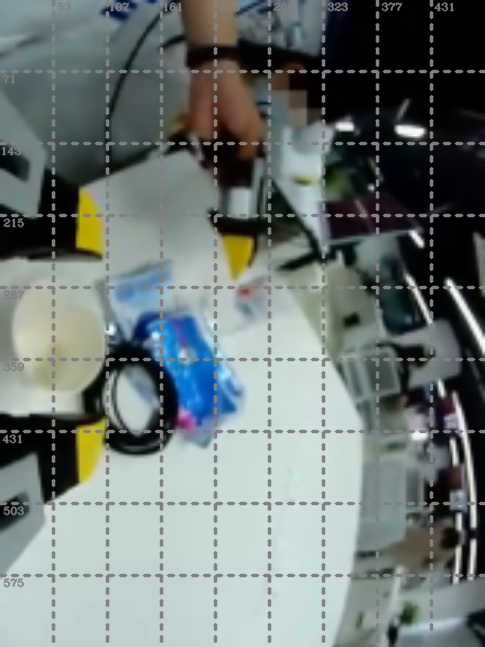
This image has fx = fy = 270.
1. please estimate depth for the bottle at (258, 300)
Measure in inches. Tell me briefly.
That's 13.5 in.
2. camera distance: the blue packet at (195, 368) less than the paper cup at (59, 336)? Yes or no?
No.
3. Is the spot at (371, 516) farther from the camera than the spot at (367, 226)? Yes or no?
Yes.
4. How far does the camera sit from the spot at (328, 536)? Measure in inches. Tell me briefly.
20.4 in.
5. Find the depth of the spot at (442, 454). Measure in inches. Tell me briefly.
Depth: 96.5 in.
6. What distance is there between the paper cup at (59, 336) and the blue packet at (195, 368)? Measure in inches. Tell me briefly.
Looks like 6.4 in.
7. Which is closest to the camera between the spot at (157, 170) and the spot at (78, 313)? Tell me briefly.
The spot at (78, 313) is the nearer one.
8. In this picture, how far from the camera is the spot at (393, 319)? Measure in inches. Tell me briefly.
Its depth is about 160.3 in.
